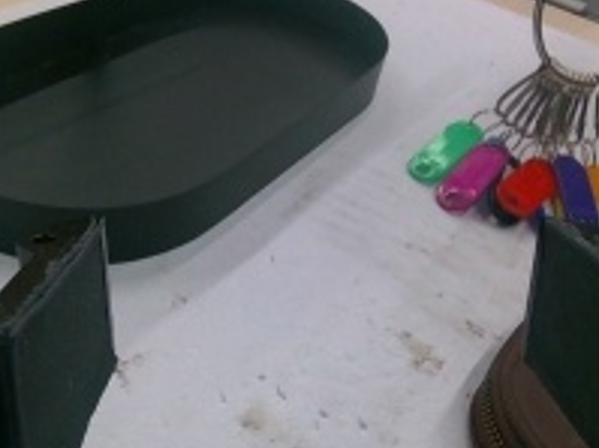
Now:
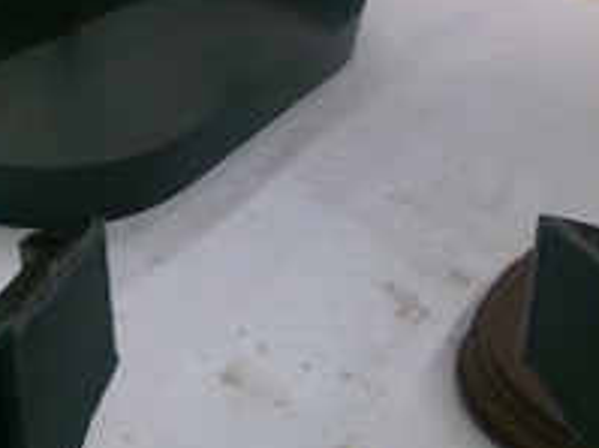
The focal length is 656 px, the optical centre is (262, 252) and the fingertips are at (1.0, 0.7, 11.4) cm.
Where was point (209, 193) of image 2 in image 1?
[232, 235]
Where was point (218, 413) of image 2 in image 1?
out of view
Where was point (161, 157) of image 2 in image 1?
[186, 198]
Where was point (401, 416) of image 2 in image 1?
out of view
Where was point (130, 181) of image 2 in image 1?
[156, 221]
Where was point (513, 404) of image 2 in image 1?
out of view
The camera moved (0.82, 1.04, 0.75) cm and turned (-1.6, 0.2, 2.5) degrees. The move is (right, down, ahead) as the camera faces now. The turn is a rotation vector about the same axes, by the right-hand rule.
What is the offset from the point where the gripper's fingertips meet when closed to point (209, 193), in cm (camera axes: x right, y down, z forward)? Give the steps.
Match in image 1: (232, 235)
Lens distortion: small
With the camera's turn undone = (232, 235) rotated by (1.6, -0.2, -2.5) degrees = (229, 218)
Parallax in y = 218 − 193 = 25 px
Pixels from centre = 218 − 252 = -34 px
Depth = (focal length × move down − pixels from centre × move ahead) / parallax = (656 × 1.04 − (-34) × 0.75) / 25 = (682.24 − (-25.5)) / 25 = 707.74 / 25 = 28.3 cm
Right of the camera = (x − centre x) × depth / focal length = (209 − 262) × 28.3 / 656 = -2.3 cm
Down from the camera = (y − centre y) × depth / focal length = (193 − 252) × 28.3 / 656 = -2.5 cm
From the fingertips = (right, down, depth) − fingertips = (-2.3, -2.5, 28.3) − (1.0, 0.7, 11.4) = (-3.3, -3.2, 16.9) cm
Between the fingers? no
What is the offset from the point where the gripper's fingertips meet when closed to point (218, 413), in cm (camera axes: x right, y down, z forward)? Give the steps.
Match in image 1: out of view, so can't triangulate
Depth ≈ 20.5 cm
Right of the camera = (x − centre x) × depth / focal length = (218 − 262) × 20.5 / 656 = -1.4 cm
Down from the camera = (y − centre y) × depth / focal length = (413 − 252) × 20.5 / 656 = 5.0 cm
From the fingertips = (right, down, depth) − fingertips = (-1.4, 5.0, 20.5) − (1.0, 0.7, 11.4) = (-2.4, 4.3, 9.1) cm
Between the fingers? no
